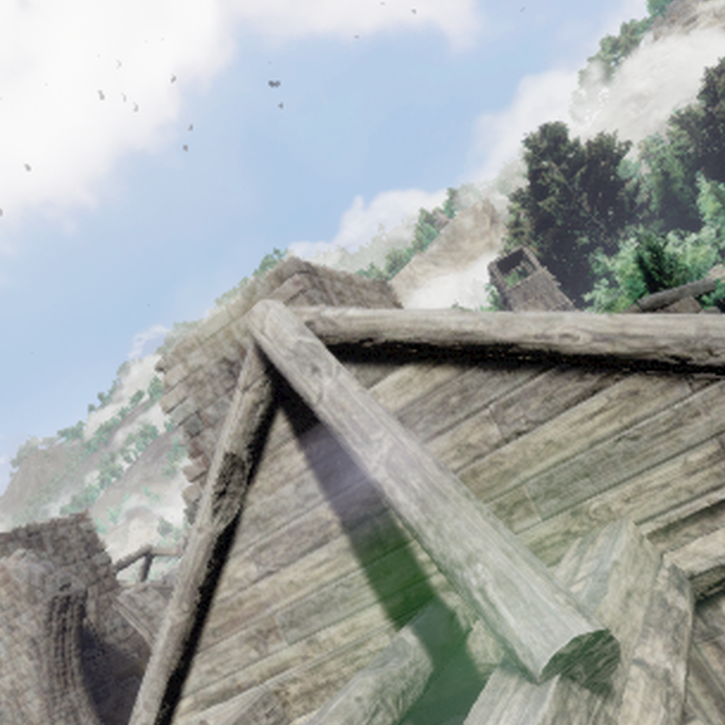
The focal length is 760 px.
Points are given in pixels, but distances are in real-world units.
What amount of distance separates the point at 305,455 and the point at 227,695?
2.91 metres

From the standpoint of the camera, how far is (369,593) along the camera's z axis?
7.32 meters

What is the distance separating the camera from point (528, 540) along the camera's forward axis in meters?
6.66

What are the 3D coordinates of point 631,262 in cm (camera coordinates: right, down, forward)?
(1148, -424, 3480)

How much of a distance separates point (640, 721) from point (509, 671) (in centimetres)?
64

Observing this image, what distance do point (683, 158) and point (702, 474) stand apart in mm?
59435

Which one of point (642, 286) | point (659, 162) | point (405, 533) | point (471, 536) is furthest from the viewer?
point (659, 162)

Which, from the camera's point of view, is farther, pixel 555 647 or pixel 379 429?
pixel 379 429

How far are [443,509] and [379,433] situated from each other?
88cm

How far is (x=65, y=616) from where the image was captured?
724 inches

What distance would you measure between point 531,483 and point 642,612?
1.72 metres

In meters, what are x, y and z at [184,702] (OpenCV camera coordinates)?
(-2.05, 3.88, 8.35)

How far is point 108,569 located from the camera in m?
24.4

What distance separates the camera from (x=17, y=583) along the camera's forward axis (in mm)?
18928

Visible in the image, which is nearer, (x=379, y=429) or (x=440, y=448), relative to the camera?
(x=379, y=429)

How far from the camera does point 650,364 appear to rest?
20.2 feet

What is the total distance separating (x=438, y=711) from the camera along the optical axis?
7.12m

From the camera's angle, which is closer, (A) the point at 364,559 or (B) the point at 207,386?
(A) the point at 364,559

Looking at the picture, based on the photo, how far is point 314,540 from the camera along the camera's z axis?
7.54 meters

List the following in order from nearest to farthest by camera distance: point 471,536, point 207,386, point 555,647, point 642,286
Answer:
point 555,647
point 471,536
point 207,386
point 642,286

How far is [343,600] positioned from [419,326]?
281cm

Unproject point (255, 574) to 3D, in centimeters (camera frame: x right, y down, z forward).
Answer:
(-116, 225, 786)

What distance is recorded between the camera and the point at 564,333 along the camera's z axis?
20.7ft
